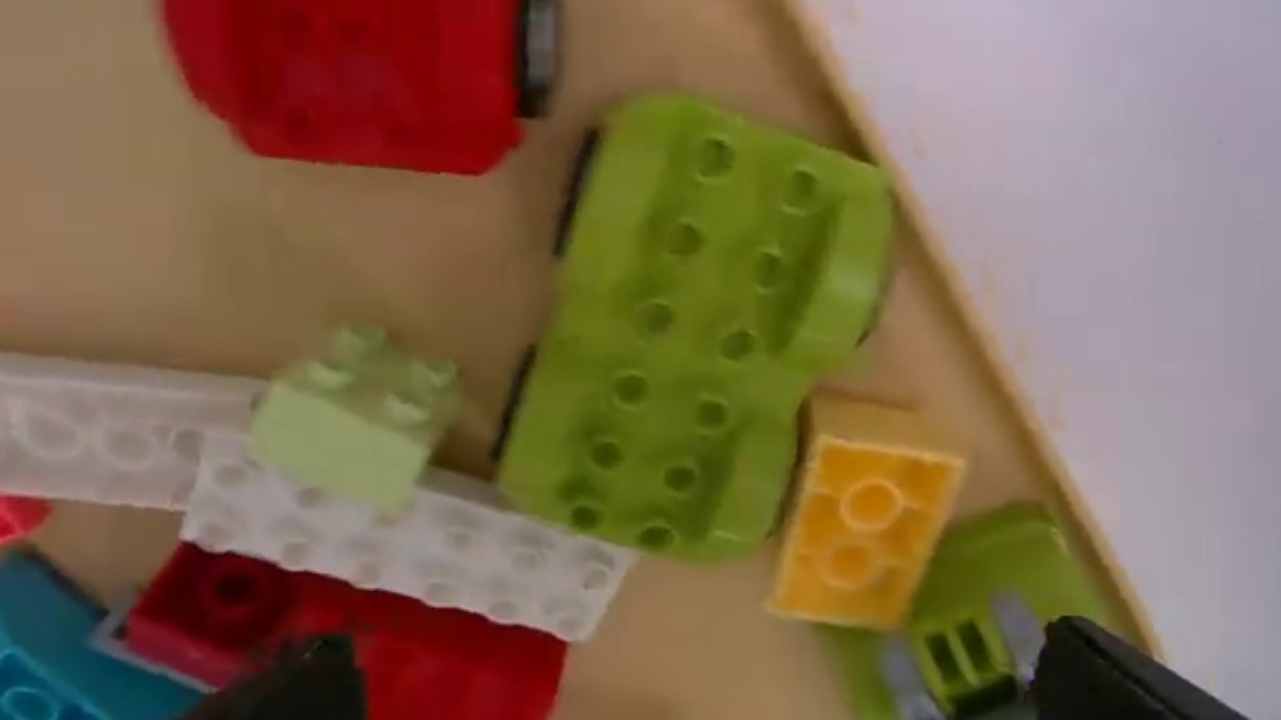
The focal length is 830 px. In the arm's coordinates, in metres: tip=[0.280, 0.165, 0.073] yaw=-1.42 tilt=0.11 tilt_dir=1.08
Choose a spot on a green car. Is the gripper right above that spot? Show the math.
Green car: pixel (680, 338)
Where the gripper would land: (730, 395)
Gap right in the image ≈ -0.010 m
Gap up in the image ≈ 0.013 m
Image right, in the arm's axes = (cos(yaw), sin(yaw)) = (cos(-1.42), sin(-1.42)) = (0.150, -0.989)
Image up, in the arm's axes = (-sin(yaw), cos(yaw)) = (0.989, 0.150)
Move = gap right * image right + gap up * image up = -0.010 * (0.150, -0.989) + 0.013 * (0.989, 0.150) = (0.011, 0.012) m
Target = tip + move = (0.280, 0.165) + (0.011, 0.012) = (0.291, 0.177) m
Length of the move = sqrt(0.011^2 + 0.012^2) = 0.016 m
Lined up (within 0.02 m)? 0.016 < 0.02, so yes
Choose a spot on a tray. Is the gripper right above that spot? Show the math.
Tray: pixel (744, 695)
Where the gripper would land: (730, 395)
Gap right in the image ≈ 0.003 m
Gap up in the image ≈ -0.106 m
Image right, in the arm's axes = (cos(yaw), sin(yaw)) = (cos(-1.42), sin(-1.42)) = (0.150, -0.989)
Image up, in the arm's axes = (-sin(yaw), cos(yaw)) = (0.989, 0.150)
Move = gap right * image right + gap up * image up = 0.003 * (0.150, -0.989) + (-0.106) * (0.989, 0.150) = (-0.104, -0.019) m
Target = tip + move = (0.280, 0.165) + (-0.104, -0.019) = (0.176, 0.146) m
Length of the move = sqrt((-0.104)^2 + (-0.019)^2) = 0.106 m
Lined up (within 0.02 m)? 0.106 >= 0.02, so no
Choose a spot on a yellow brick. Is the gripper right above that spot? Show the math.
Yellow brick: pixel (865, 515)
Where the gripper would land: (730, 395)
Gap right in the image ≈ 0.029 m
Gap up in the image ≈ -0.030 m
Image right, in the arm's axes = (cos(yaw), sin(yaw)) = (cos(-1.42), sin(-1.42)) = (0.150, -0.989)
Image up, in the arm's axes = (-sin(yaw), cos(yaw)) = (0.989, 0.150)
Move = gap right * image right + gap up * image up = 0.029 * (0.150, -0.989) + (-0.030) * (0.989, 0.150) = (-0.025, -0.033) m
Target = tip + move = (0.280, 0.165) + (-0.025, -0.033) = (0.255, 0.132) m
Length of the move = sqrt((-0.025)^2 + (-0.033)^2) = 0.041 m
Lined up (within 0.02 m)? 0.041 >= 0.02, so no
